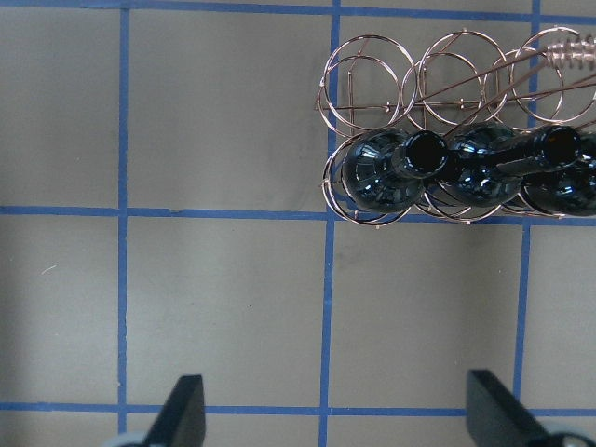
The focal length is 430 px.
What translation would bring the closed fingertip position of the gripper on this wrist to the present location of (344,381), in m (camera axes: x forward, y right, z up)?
(0.367, 0.039, -0.136)

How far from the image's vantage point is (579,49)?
19.2 cm

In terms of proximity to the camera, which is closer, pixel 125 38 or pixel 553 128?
pixel 553 128

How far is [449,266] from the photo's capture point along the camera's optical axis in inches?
20.49

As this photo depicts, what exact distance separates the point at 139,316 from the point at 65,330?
0.294 feet

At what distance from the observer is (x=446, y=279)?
521mm

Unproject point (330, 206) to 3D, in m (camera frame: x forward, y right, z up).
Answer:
(0.471, 0.029, 0.016)

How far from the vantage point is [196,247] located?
1.679ft

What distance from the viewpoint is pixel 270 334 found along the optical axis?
20.50 inches

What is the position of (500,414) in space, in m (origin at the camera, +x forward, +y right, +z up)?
(0.121, 0.055, -0.055)

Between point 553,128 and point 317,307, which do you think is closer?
point 553,128

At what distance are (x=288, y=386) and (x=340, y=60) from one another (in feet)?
1.281

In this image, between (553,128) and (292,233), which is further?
(292,233)

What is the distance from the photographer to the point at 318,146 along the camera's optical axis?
508 mm

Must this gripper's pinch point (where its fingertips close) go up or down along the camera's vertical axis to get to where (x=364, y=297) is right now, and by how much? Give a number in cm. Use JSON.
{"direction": "down", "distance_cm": 3.3}

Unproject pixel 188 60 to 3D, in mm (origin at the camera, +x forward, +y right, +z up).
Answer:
(498, -133, 185)

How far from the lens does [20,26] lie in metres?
0.490

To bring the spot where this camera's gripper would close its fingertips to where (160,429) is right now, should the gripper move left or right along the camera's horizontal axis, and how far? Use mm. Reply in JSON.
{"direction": "left", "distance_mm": 48}

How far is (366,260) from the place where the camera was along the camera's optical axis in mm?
518

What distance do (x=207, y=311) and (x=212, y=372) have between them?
0.075m

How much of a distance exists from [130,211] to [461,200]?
0.366 meters

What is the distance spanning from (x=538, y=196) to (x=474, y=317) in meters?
0.201

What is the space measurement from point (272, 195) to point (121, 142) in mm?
186

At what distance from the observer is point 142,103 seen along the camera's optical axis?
500mm

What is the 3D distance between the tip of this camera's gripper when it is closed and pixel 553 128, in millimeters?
209
